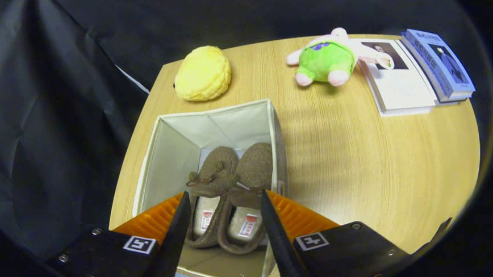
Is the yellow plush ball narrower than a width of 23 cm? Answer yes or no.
Yes
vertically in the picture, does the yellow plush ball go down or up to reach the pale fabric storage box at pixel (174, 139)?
down
